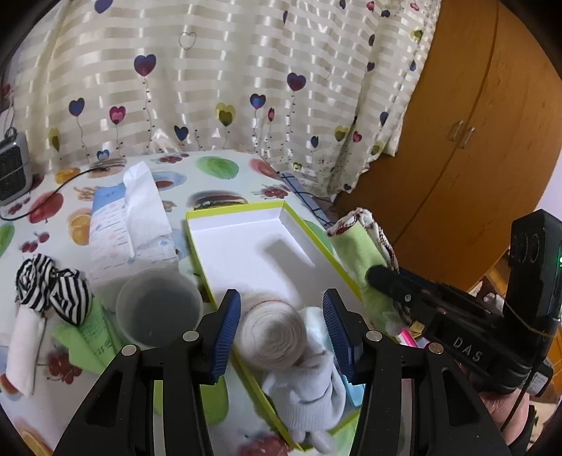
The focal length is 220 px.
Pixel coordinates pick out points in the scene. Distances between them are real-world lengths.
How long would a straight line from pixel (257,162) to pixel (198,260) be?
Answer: 32.1 centimeters
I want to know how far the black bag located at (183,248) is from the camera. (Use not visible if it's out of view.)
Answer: not visible
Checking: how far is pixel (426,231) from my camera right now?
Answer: 74.8 centimeters
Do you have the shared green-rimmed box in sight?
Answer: yes
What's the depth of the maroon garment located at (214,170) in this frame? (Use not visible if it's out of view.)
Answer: not visible
